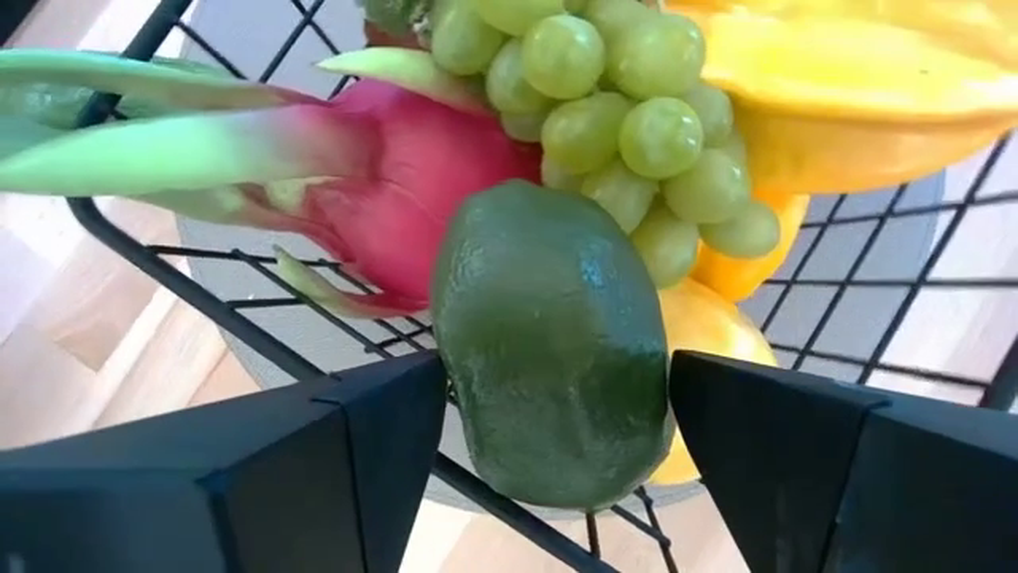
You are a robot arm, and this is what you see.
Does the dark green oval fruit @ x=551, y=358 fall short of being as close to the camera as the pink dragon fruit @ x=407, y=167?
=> no
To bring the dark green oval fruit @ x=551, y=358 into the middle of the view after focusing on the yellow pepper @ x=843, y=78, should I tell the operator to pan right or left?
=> left
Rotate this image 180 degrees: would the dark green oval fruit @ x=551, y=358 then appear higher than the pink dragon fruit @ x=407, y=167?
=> yes
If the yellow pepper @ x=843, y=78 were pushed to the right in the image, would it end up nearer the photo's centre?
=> no
